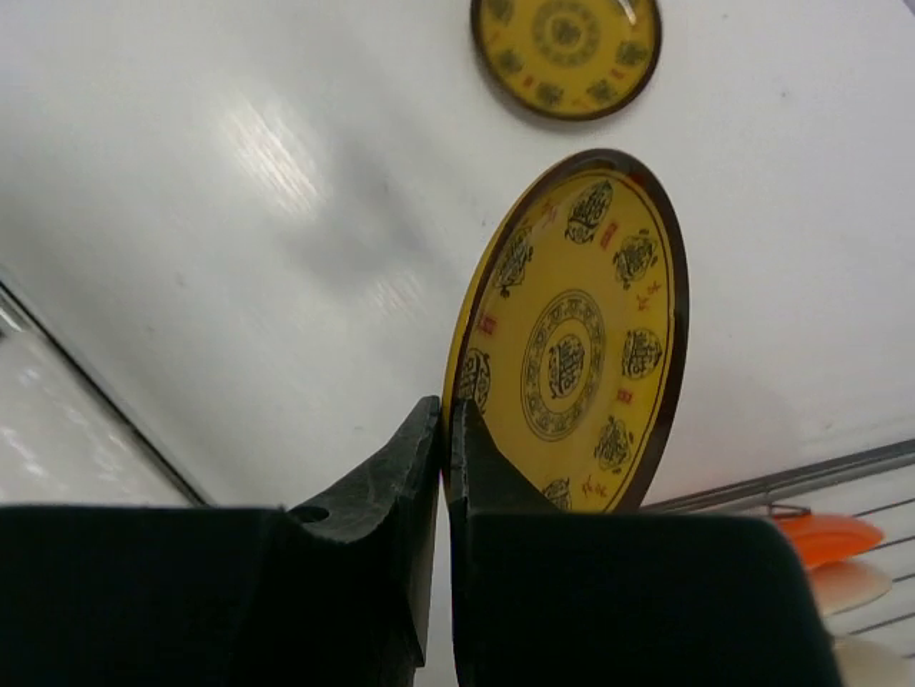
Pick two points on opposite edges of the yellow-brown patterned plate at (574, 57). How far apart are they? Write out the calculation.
Real size ≈ 13.6 cm
Opposite edges: (483, 60), (656, 60)
Apparent size = 656 − 483 = 173 px
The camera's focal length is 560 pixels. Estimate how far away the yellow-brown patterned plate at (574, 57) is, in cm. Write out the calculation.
Depth = focal length × real size ÷ apparent size = 560 × 13.6 ÷ 173 = 44.0 cm
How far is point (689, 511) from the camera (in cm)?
43.9
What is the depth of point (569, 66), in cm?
43.1
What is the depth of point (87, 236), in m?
0.39
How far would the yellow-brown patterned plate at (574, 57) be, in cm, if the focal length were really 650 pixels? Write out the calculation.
Depth = focal length × real size ÷ apparent size = 650 × 13.6 ÷ 173 = 51.1 cm
